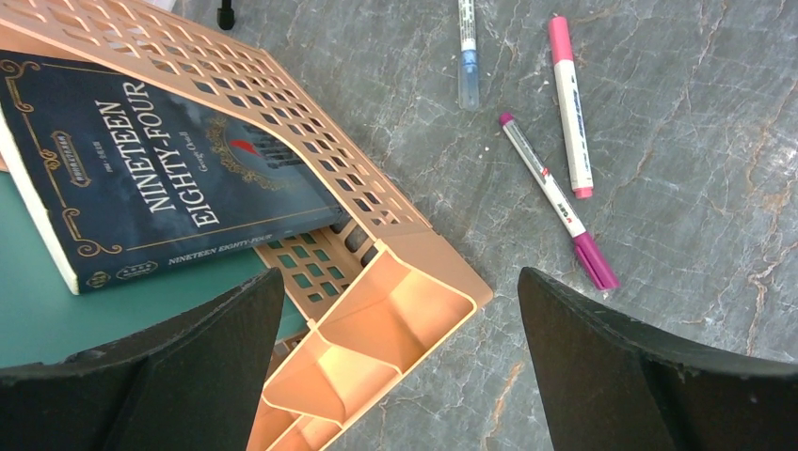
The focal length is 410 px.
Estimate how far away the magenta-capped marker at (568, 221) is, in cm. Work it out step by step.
Physical span ≈ 14.0 cm
Edges: (501, 114), (610, 288)
Apparent span = √((610 - 501)² + (288 - 114)²) = 205 px
Distance = focal length · physical span / apparent span = 410 · 14.0 / 205 = 28.0 cm
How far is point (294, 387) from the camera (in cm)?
33.2
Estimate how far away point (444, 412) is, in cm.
33.5
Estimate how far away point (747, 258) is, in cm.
23.7
